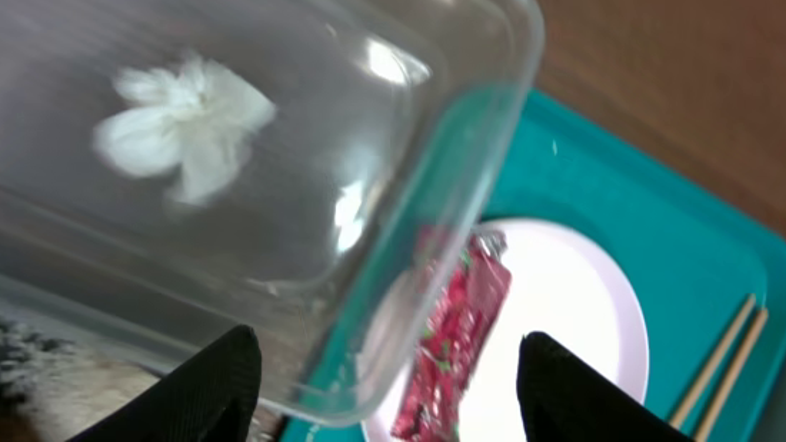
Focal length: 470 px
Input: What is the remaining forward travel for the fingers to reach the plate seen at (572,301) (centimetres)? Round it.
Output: 16 centimetres.
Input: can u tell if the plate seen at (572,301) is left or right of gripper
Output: Right.
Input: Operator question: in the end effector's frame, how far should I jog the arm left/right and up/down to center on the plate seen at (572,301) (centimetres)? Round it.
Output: 12 centimetres to the right / 12 centimetres down.
